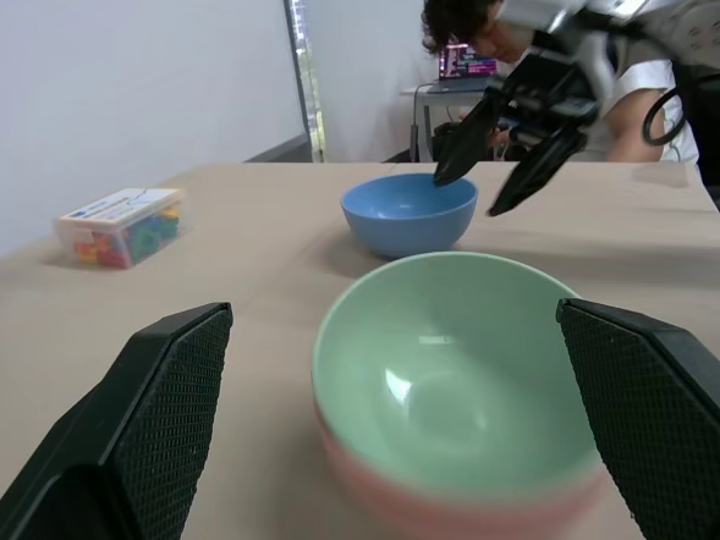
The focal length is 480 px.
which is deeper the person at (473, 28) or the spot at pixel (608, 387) The person at (473, 28)
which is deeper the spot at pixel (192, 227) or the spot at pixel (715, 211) The spot at pixel (192, 227)
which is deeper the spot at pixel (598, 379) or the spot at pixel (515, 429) The spot at pixel (515, 429)
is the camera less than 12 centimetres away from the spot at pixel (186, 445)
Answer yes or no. Yes
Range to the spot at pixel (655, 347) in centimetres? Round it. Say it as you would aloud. Seven centimetres
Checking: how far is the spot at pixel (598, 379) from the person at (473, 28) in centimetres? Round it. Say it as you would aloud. Ninety-nine centimetres
